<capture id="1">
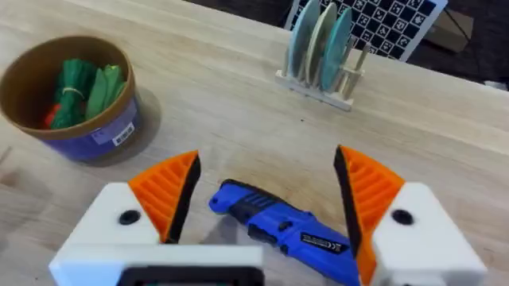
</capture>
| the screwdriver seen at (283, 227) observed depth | 31.6 centimetres |
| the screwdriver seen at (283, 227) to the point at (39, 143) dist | 34.2 centimetres |
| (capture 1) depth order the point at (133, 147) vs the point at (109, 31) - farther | The point at (109, 31) |
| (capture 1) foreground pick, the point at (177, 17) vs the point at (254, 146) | The point at (254, 146) |
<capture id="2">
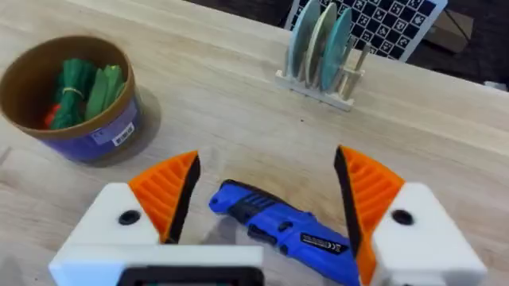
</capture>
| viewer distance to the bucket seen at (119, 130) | 34.5 centimetres |
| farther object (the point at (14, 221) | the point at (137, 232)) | The point at (14, 221) |
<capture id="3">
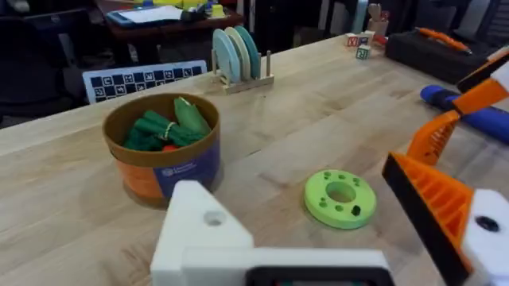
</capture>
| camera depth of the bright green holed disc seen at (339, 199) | 38.1 centimetres |
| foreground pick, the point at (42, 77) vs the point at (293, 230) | The point at (293, 230) |
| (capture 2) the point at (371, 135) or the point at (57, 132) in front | The point at (57, 132) |
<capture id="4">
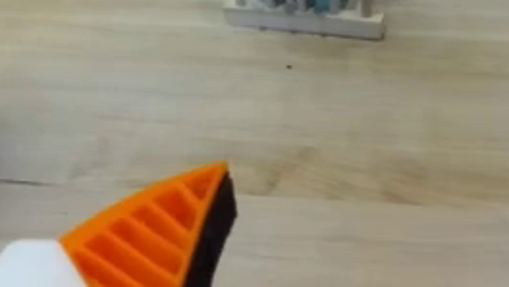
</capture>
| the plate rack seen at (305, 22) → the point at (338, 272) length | 24.0 centimetres |
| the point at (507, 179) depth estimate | 40.5 centimetres |
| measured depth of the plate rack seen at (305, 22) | 54.5 centimetres |
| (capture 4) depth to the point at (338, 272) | 36.8 centimetres |
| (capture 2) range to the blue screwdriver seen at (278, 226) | 32.1 centimetres |
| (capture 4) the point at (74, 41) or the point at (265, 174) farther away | The point at (74, 41) |
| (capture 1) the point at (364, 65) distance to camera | 50.4 centimetres |
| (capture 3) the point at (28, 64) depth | 132.0 centimetres |
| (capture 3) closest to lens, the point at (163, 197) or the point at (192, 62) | The point at (163, 197) |
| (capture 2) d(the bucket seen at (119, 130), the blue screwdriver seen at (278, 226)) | 21.6 centimetres |
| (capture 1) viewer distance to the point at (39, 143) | 39.2 centimetres |
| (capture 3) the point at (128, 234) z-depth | 33.6 centimetres |
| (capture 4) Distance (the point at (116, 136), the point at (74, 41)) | 13.1 centimetres |
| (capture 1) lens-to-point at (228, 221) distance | 35.7 centimetres |
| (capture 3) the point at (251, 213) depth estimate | 36.6 centimetres |
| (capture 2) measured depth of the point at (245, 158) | 40.1 centimetres |
